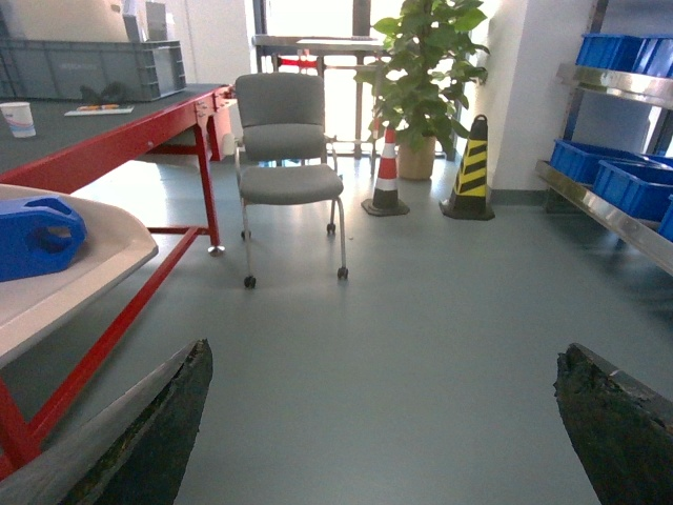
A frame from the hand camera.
Ignoring sideways offset, the tray located at (74,279) is ahead of the fingertips along the approach axis by 16.9 centimeters.
The left-right offset of the tray located at (74,279) with respect to the end effector is 20.1 centimeters left.
